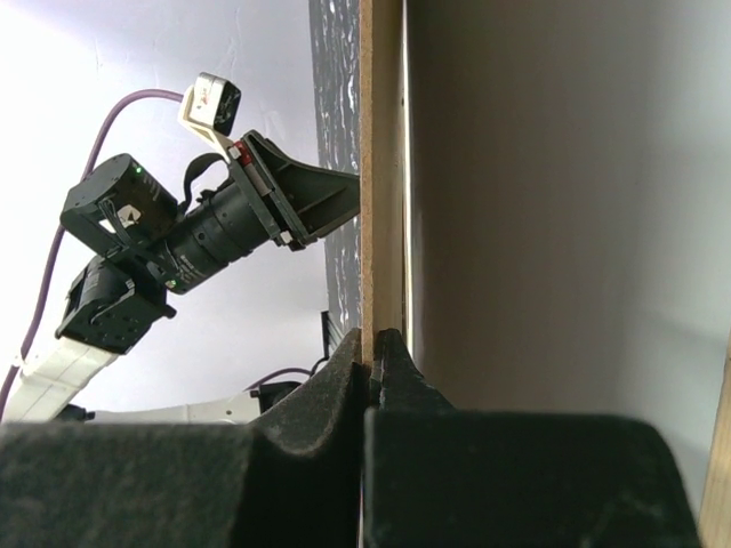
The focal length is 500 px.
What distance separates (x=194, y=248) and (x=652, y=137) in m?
0.36

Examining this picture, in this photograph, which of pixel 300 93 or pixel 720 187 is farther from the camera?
pixel 300 93

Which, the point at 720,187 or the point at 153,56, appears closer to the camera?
the point at 720,187

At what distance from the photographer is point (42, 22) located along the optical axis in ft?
2.47

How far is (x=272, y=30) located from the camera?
82.2cm

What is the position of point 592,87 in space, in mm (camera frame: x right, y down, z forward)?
(90, -74, 189)

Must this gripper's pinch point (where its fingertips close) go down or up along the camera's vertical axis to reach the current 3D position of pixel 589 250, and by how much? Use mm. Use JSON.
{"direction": "up", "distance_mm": 29}

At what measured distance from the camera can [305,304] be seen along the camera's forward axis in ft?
3.11

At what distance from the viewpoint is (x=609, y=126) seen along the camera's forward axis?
183mm

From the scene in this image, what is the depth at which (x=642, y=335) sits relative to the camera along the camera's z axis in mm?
173

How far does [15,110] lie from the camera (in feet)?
2.52

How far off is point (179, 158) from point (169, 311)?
46.4 cm

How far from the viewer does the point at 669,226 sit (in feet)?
0.53

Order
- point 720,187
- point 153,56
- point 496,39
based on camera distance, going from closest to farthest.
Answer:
1. point 720,187
2. point 496,39
3. point 153,56

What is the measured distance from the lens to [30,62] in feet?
2.49

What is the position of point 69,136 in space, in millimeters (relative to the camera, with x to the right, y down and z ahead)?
(-456, -212, 792)

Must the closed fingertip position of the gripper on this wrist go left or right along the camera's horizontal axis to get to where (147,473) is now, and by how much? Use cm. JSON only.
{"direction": "left", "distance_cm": 1.6}

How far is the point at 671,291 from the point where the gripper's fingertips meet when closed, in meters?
0.10

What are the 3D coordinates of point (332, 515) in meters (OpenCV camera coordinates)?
(-0.004, 0.028, 0.058)

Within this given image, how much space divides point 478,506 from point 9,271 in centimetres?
97.0

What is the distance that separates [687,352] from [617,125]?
0.09 meters

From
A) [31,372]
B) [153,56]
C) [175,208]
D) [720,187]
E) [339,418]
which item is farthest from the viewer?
[153,56]

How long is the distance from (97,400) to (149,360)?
0.11m

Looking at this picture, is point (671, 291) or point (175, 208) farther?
point (175, 208)

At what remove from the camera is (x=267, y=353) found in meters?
0.95

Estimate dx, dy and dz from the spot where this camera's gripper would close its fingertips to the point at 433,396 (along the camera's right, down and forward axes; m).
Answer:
(0.010, 0.003, -0.061)

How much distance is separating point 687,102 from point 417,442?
6.62 inches
